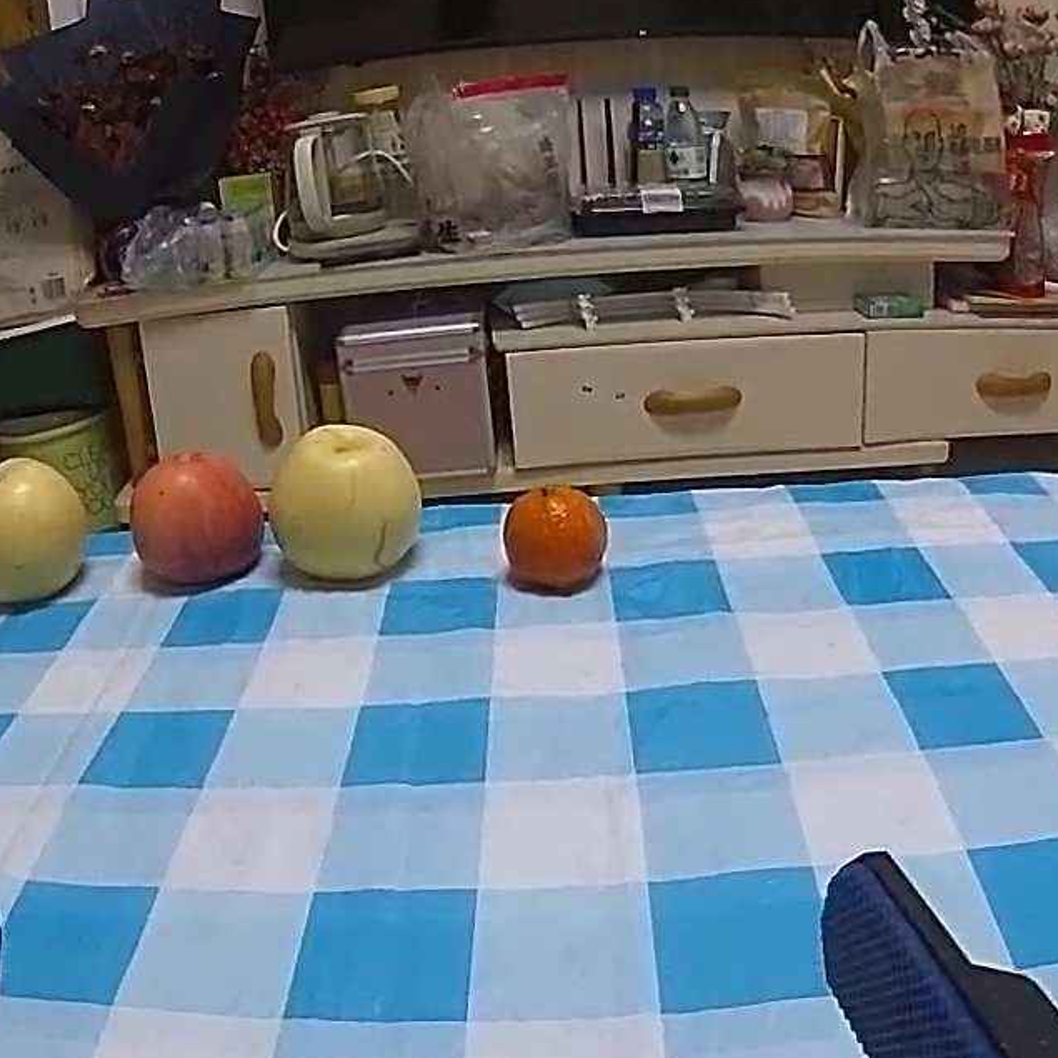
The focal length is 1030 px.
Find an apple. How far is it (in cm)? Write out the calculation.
Pixel: (342, 487)
Edge pixels: (345, 424), (345, 582)
Span in the image = 582 - 424 = 158 px
Physical span ≈ 8.2 cm
Depth = focal length * physical span / span in the image = 1030 * 8.2 / 158 = 53.5 cm
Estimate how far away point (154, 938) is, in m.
0.32
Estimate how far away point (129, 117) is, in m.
1.41
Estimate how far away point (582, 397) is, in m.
1.48
